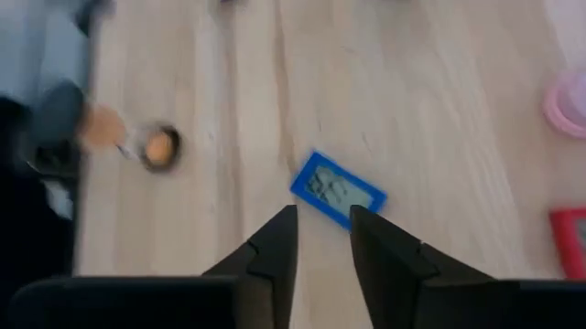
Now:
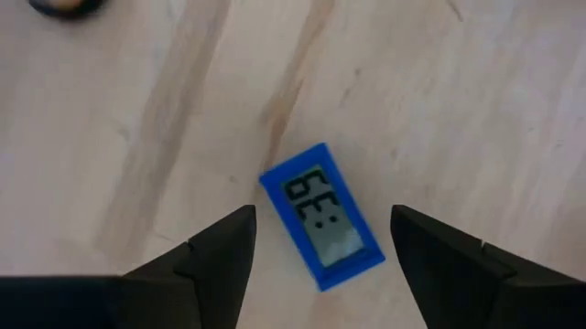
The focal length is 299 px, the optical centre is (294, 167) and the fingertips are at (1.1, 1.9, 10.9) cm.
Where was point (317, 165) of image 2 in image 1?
[318, 166]
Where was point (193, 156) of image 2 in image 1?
[251, 201]
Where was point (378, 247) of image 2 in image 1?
[376, 189]
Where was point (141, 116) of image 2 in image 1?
[216, 195]
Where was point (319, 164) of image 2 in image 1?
[319, 165]
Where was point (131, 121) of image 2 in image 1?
[212, 200]
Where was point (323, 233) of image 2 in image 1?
[343, 204]
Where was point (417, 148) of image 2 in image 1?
[375, 127]
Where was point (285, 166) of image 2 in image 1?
[301, 176]
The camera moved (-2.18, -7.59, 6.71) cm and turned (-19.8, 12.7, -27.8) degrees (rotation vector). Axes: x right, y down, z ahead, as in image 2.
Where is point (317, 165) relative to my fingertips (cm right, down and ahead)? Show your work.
Same point in image 1: (318, 166)
Lens distortion: small
With the camera's turn undone = (318, 166) rotated by (19.8, -12.7, 27.8) degrees = (276, 58)
Parallax in y = 58 - 165 = -107 px
Pixels from centre = 58 - 167 = -109 px
Depth = (focal length * move down - pixels from centre * move ahead) / parallax = (299 * (-7.59) - (-109) * 6.71) / (-107) = (-2269.41 - (-731.39)) / (-107) = -1538.02 / (-107) = 14.4 cm
Right of the camera = (x - centre x) * depth / focal length = (317 - 294) * 14.4 / 299 = 1.1 cm
Down from the camera = (y - centre y) * depth / focal length = (165 - 167) * 14.4 / 299 = -0.1 cm
From the fingertips = (right, down, depth) - fingertips = (1.1, -0.1, 14.4) - (1.1, 1.9, 10.9) = (0.0, -2.0, 3.5) cm
Is that point where the fingertips would close? no
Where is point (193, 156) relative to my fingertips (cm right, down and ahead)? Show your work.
Same point in image 1: (251, 201)
Lens distortion: small
With the camera's turn undone = (251, 201) rotated by (19.8, -12.7, 27.8) degrees = (193, 55)
Parallax in y = 55 - 156 = -101 px
Pixels from centre = 55 - 167 = -112 px
Depth = (focal length * move down - pixels from centre * move ahead) / parallax = (299 * (-7.59) - (-112) * 6.71) / (-101) = (-2269.41 - (-751.52)) / (-101) = -1517.89 / (-101) = 15.0 cm
Right of the camera = (x - centre x) * depth / focal length = (193 - 294) * 15.0 / 299 = -5.1 cm
Down from the camera = (y - centre y) * depth / focal length = (156 - 167) * 15.0 / 299 = -0.6 cm
From the fingertips = (right, down, depth) - fingertips = (-5.1, -0.6, 15.0) - (1.1, 1.9, 10.9) = (-6.2, -2.5, 4.1) cm
Is that point where the fingertips would close? no
